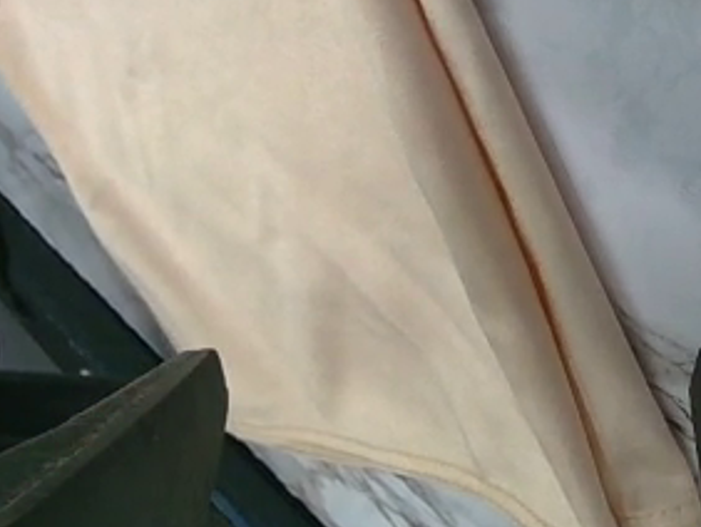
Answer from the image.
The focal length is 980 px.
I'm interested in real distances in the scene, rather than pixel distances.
d(the spot at (371, 307), the spot at (500, 421)) - 52 mm
lens-to-spot at (284, 508) distance - 423 mm
measured depth of the spot at (426, 43) - 176 mm
the spot at (371, 307) depth from viewpoint - 250 mm
